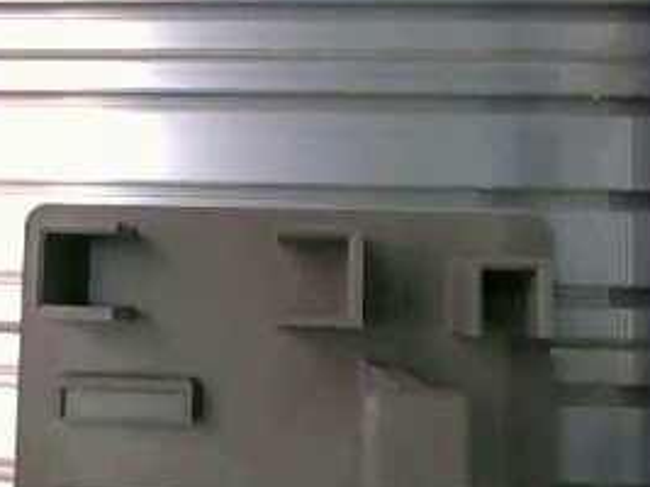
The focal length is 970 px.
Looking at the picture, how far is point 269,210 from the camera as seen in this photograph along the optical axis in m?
0.401

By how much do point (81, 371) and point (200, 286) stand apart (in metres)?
0.060

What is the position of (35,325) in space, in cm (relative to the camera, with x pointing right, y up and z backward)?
(-11.9, -3.4, -38.8)

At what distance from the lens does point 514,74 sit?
41.0 cm

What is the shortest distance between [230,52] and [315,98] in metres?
0.042

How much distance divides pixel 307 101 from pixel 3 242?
0.471 ft

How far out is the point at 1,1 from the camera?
1.337 ft

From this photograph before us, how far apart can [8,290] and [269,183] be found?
0.120 metres

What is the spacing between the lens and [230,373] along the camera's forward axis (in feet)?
1.290

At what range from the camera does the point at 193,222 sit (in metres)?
0.399

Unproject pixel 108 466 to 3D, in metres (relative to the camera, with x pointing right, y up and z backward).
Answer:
(-0.088, -0.090, -0.386)

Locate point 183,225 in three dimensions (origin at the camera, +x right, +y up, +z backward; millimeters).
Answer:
(-59, 8, -398)

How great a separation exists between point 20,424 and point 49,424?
1.3cm

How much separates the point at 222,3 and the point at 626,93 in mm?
172

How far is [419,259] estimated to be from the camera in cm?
40.1

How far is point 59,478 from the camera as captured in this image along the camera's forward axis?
0.384m

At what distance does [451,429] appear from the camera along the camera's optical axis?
26.1 centimetres

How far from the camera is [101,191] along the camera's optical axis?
0.408 meters
